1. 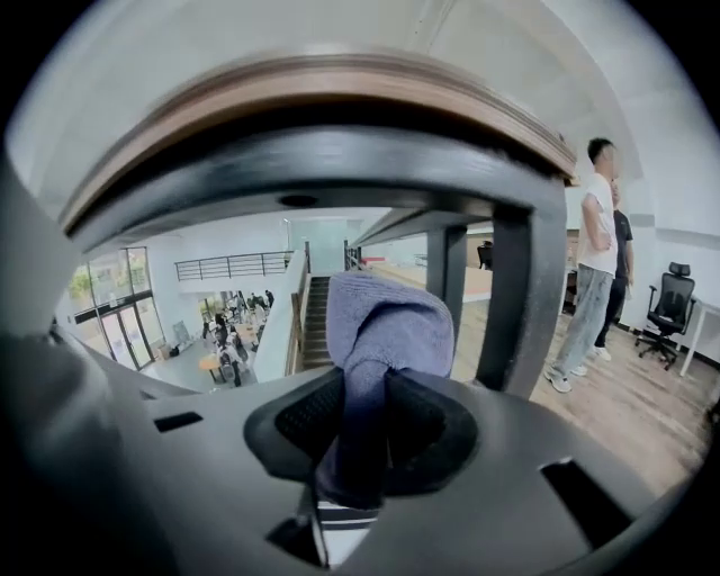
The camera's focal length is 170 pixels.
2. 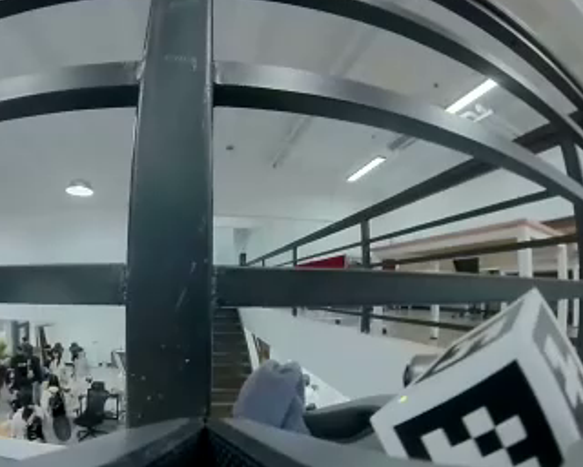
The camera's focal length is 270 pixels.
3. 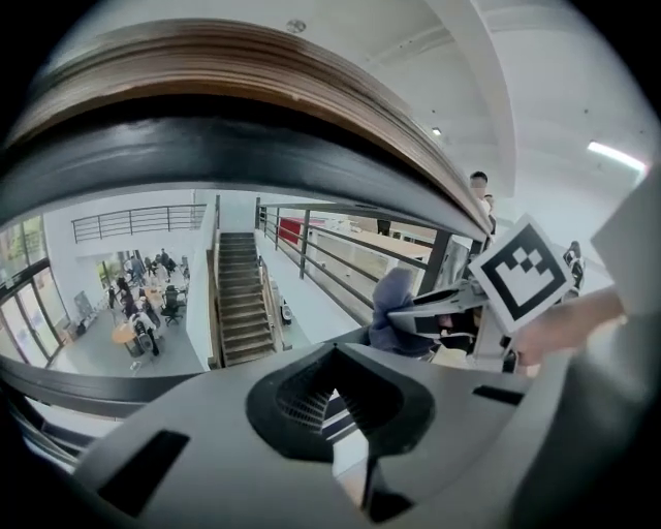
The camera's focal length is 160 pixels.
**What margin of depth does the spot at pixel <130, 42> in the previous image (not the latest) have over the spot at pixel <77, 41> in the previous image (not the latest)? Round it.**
50 cm.

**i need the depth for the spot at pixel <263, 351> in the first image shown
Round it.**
245 cm.

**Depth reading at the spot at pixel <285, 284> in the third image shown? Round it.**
230 cm.

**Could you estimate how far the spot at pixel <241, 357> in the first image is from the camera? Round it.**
438 cm.

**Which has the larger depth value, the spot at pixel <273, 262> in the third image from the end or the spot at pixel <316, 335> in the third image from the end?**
The spot at pixel <273, 262> in the third image from the end.

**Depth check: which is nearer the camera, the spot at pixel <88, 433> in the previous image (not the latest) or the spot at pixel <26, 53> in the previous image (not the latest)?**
The spot at pixel <26, 53> in the previous image (not the latest).

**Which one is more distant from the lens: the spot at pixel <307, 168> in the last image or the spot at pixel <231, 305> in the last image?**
The spot at pixel <231, 305> in the last image.

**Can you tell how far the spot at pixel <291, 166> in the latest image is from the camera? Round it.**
13 cm.

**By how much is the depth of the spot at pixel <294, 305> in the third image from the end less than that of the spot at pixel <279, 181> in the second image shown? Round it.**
278 cm.

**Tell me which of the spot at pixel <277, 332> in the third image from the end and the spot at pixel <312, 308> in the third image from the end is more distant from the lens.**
The spot at pixel <312, 308> in the third image from the end.

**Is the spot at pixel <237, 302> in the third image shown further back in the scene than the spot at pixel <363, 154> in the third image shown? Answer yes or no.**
Yes.

